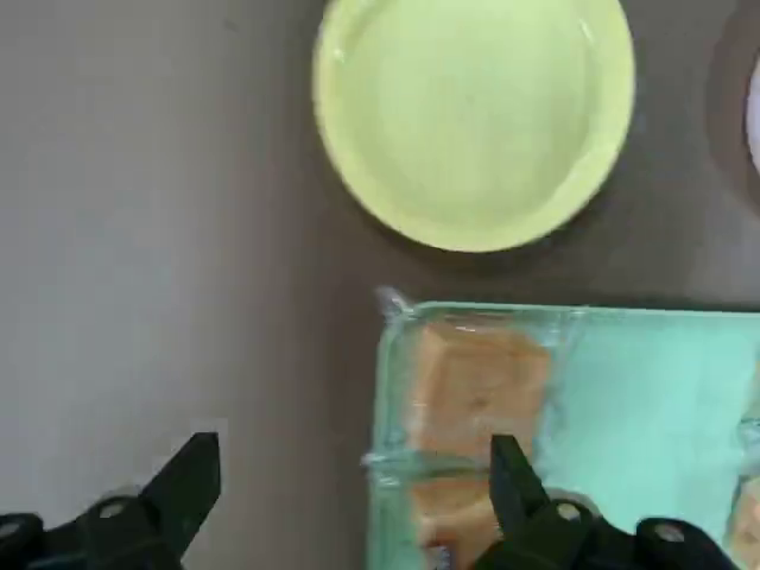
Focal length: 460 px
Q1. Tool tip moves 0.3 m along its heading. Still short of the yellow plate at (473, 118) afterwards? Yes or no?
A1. no

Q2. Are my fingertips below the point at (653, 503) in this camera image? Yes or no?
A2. No.

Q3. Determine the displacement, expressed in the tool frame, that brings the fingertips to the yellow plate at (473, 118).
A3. The hand-frame displacement from the fingertips to the yellow plate at (473, 118) is 0.061 m right, 0.139 m up and 0.142 m forward.

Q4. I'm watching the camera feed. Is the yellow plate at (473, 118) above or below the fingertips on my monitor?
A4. In the photo, the yellow plate at (473, 118) is above the fingertips.

